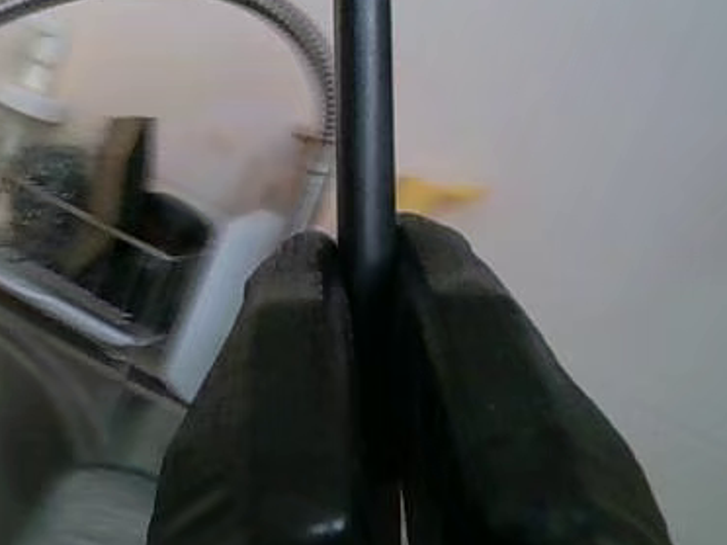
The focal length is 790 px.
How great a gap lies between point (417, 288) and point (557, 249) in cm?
44.8

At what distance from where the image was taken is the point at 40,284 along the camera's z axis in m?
0.507

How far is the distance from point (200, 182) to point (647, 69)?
0.305 m

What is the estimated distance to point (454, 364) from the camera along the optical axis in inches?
2.70

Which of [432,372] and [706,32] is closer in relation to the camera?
[432,372]

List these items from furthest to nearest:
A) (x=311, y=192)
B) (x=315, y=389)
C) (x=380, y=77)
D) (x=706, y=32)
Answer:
1. (x=706, y=32)
2. (x=311, y=192)
3. (x=380, y=77)
4. (x=315, y=389)

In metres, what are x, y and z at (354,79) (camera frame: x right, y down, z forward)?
(-0.001, -0.023, 0.092)

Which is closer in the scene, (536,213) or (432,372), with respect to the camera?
(432,372)

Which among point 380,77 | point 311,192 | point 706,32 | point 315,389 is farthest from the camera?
point 706,32

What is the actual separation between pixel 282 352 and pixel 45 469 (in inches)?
16.10

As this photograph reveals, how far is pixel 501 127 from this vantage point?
0.516 meters

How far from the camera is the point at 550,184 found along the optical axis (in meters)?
0.513

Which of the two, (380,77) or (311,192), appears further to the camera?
(311,192)

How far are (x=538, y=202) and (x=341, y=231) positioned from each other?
1.436 feet

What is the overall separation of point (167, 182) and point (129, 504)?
0.257 m

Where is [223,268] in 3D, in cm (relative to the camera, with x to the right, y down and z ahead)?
(-8.8, -0.3, 49.3)

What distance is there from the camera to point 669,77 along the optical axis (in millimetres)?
498

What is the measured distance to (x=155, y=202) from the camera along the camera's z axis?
519mm

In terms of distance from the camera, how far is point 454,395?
6.6 centimetres

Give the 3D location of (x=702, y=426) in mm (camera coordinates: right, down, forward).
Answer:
(204, 92, 508)

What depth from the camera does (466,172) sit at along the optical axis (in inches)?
20.49

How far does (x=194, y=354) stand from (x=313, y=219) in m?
0.136

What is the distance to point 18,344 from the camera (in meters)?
0.489
